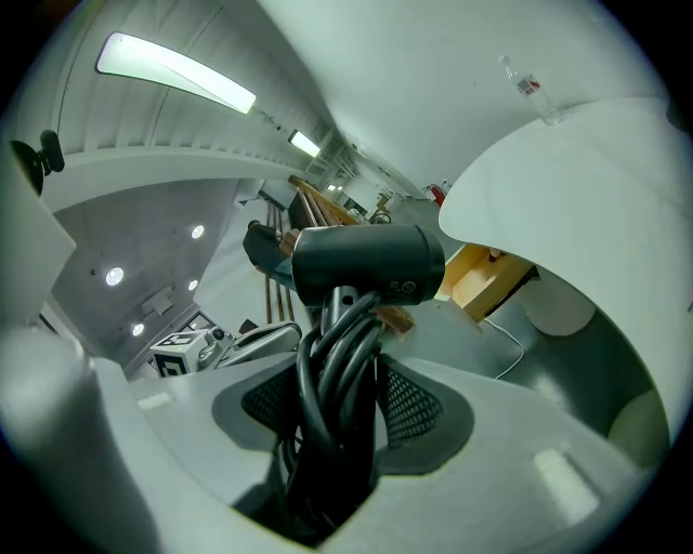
| the surface at <229, 194> depth (from camera) (mm) | 4390 |
| depth at the surface at <272, 218> (mm) | 4094 |
| the surface at <304, 265> camera distance (mm) | 122 |
